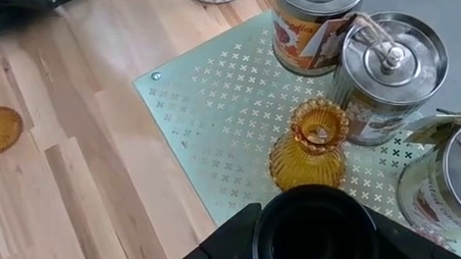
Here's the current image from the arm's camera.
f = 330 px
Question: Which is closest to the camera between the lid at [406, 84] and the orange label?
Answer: the lid

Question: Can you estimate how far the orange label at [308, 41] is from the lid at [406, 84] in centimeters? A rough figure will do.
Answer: around 9 cm

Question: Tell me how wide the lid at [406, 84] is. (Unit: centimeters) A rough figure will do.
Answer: around 7 cm

